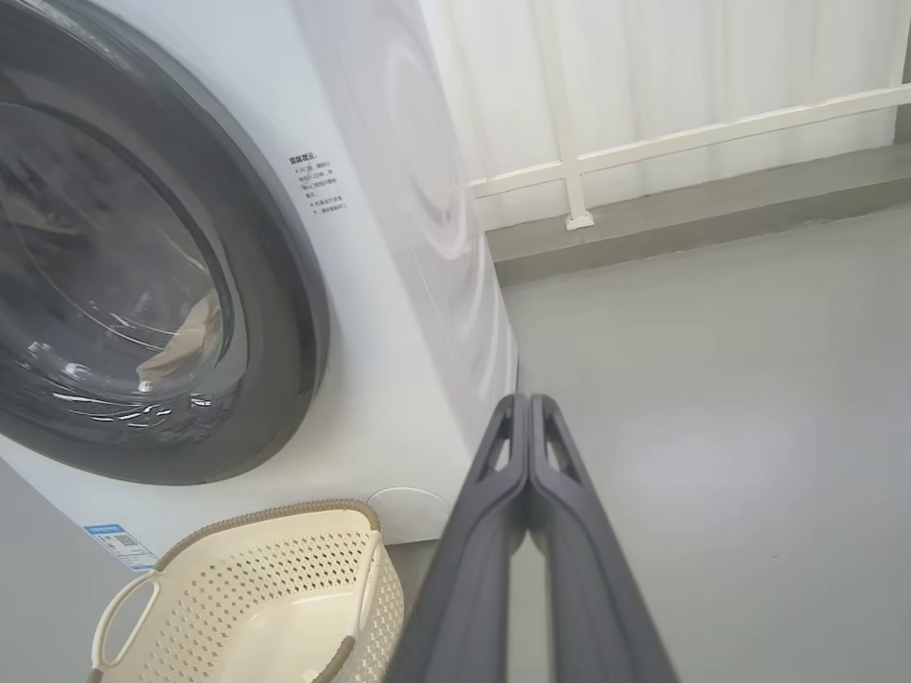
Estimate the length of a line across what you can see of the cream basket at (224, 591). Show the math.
Physical span: about 31.2 cm
Opposite edges: (120, 591), (401, 591)
Span in pixels = 401 - 120 = 281 px
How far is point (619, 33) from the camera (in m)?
1.135
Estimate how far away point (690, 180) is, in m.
1.335
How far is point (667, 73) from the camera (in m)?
1.173
